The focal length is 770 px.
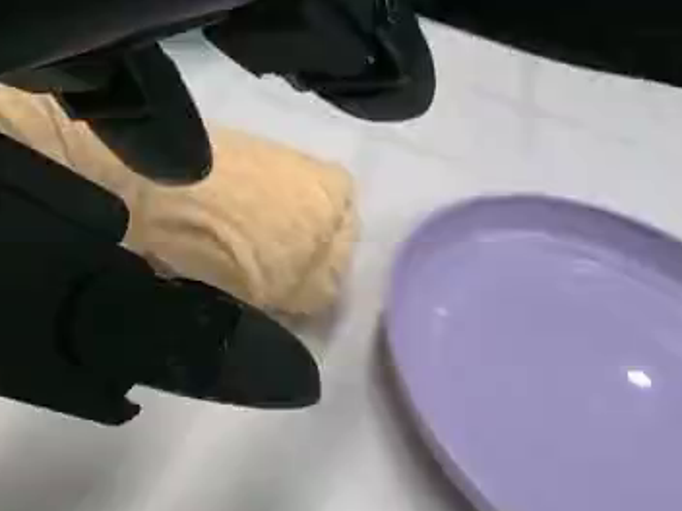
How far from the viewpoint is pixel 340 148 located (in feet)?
1.29

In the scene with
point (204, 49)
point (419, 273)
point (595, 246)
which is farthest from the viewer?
point (204, 49)

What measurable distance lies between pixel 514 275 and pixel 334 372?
0.10 metres

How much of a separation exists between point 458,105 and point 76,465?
31.3 cm

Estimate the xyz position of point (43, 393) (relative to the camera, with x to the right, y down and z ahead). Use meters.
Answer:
(-0.036, 0.017, 0.092)

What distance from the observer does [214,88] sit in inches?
15.89

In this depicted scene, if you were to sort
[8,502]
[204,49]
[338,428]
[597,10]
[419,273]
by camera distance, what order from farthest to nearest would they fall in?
[597,10] → [204,49] → [419,273] → [338,428] → [8,502]

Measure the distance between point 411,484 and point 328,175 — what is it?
107 millimetres

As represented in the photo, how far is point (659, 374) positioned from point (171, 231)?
210 mm

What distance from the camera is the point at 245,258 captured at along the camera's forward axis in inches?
9.11

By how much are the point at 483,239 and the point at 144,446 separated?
0.18 metres

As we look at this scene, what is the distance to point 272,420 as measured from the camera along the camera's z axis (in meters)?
0.26

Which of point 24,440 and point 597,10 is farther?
point 597,10

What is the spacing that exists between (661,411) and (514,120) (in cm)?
20.9

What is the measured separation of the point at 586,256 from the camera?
0.36 meters

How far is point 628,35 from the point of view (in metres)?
0.79

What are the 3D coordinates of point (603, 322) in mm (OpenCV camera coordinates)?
(112, 28, 339)

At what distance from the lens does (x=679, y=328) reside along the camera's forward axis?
1.143ft

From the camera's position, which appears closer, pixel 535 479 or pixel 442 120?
pixel 535 479

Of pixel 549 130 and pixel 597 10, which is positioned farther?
pixel 597 10

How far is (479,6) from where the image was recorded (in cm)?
82.4

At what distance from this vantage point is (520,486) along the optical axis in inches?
10.39

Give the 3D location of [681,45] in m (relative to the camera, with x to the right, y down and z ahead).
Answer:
(0.347, -0.216, 0.784)
